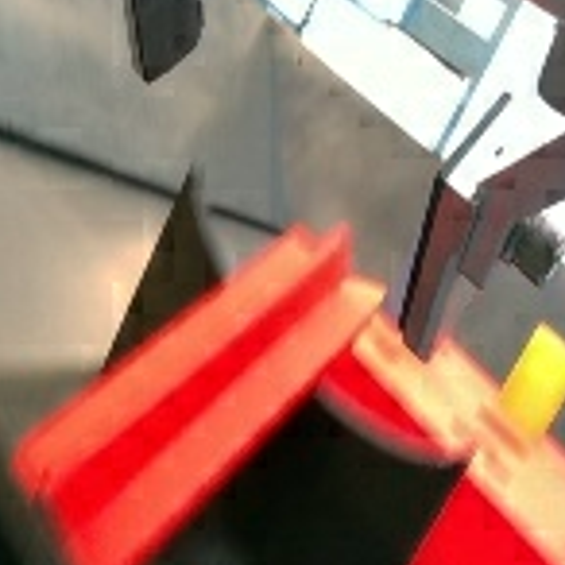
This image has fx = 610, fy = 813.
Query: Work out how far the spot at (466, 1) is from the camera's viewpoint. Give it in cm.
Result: The camera is 330.5 centimeters from the spot at (466, 1).
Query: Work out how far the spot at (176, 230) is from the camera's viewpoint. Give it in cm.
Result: The camera is 21.9 centimeters from the spot at (176, 230).
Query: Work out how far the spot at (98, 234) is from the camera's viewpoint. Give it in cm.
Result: The camera is 33.9 centimeters from the spot at (98, 234).
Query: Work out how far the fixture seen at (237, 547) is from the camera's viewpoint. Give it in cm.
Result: The camera is 20.0 centimeters from the fixture seen at (237, 547).
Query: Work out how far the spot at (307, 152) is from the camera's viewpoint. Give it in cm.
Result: The camera is 67.6 centimeters from the spot at (307, 152).
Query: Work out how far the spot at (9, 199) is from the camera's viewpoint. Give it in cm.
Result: The camera is 29.9 centimeters from the spot at (9, 199).
